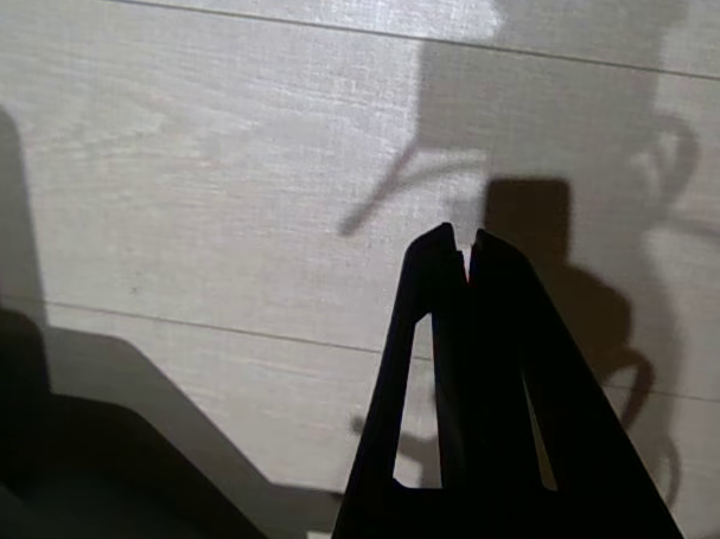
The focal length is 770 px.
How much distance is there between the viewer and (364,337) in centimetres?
49.7

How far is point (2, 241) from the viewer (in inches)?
20.02

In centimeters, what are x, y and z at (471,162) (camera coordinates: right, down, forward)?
(6.6, -6.3, 44.9)

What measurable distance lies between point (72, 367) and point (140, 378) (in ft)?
0.155

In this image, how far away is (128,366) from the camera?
0.528 meters

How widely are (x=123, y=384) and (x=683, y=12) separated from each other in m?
0.420

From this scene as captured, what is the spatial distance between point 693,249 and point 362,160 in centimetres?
20.5

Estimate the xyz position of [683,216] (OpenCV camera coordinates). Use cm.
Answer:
(19.2, -3.2, 44.2)

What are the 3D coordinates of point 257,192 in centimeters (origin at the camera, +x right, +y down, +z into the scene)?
(-6.1, -4.7, 47.4)

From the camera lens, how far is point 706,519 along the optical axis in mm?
508

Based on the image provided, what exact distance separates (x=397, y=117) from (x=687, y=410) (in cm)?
26.4

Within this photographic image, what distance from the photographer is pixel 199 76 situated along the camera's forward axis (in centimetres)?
45.5

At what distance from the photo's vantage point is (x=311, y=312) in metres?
0.495

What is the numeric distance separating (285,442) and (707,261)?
0.300 m

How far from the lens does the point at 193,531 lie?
56.6 centimetres

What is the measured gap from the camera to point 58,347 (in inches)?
20.87

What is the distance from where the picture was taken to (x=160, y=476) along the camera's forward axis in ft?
1.823

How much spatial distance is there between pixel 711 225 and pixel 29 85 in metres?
0.415
